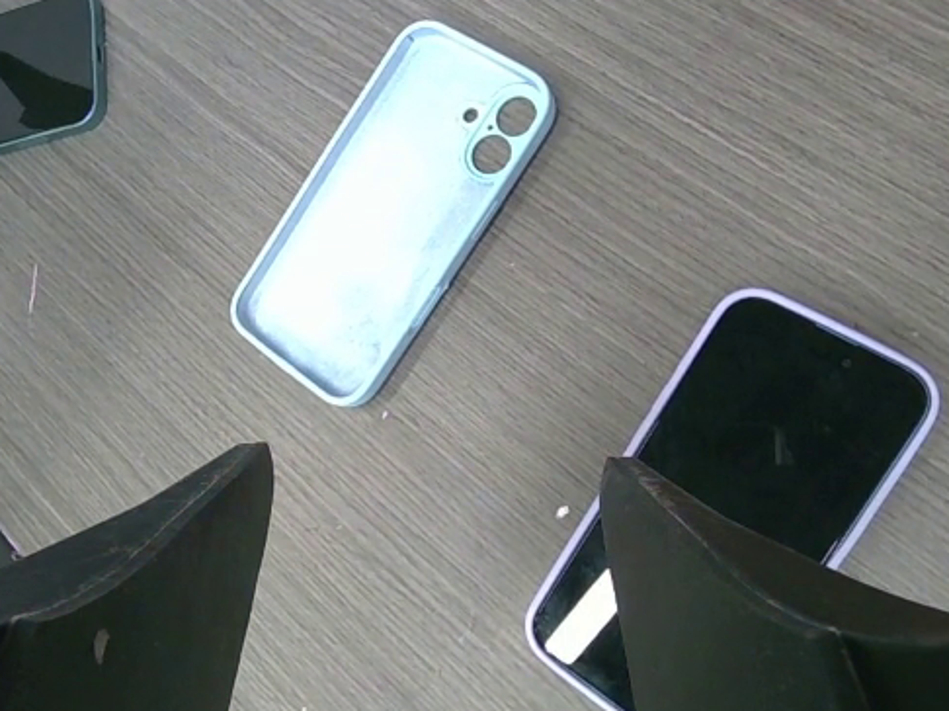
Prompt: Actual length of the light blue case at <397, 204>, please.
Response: 6.1 inches

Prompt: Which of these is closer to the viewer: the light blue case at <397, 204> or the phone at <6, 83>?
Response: the light blue case

